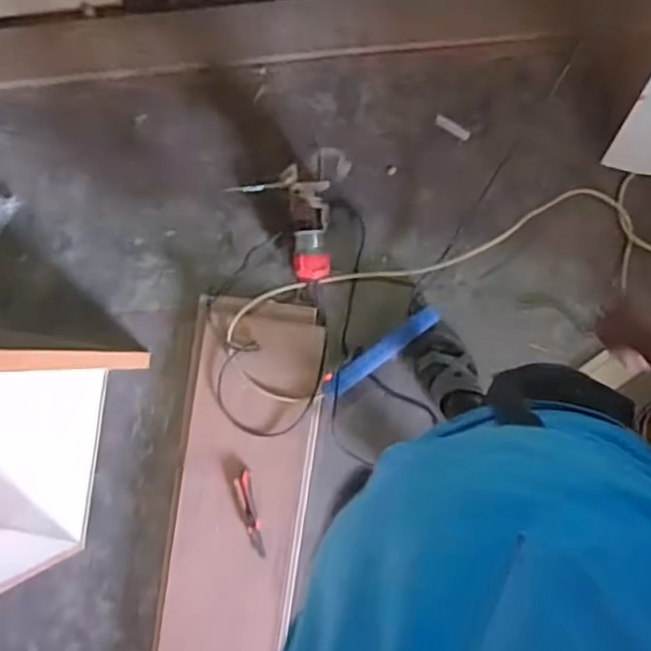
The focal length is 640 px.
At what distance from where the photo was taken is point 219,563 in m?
1.468

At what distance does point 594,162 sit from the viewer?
139.5cm

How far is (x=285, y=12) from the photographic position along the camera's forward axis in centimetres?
154.1

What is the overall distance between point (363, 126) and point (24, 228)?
2.862 feet

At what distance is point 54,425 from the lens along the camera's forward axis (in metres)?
1.499

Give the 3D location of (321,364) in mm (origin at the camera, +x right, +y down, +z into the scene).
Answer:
(-6, 90, 1461)

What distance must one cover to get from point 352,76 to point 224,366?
726mm

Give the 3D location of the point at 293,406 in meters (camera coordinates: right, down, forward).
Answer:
(-0.070, 0.183, 1.439)

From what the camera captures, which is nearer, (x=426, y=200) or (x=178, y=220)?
(x=426, y=200)

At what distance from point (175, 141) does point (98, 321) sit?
52.1 centimetres

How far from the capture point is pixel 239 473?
1.453m

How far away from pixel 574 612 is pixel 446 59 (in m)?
1.399

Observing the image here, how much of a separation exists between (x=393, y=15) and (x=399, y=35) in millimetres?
46

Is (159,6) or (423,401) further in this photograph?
(159,6)

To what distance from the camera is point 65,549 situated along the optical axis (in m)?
1.448

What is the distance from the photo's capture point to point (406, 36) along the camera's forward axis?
1.552 metres

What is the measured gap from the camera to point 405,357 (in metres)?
1.422

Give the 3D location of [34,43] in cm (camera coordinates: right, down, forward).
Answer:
(-70.1, -68.1, 166.0)

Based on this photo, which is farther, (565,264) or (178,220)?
(178,220)

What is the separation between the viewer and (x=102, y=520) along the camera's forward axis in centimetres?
160.4

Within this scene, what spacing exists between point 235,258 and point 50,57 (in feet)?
2.223
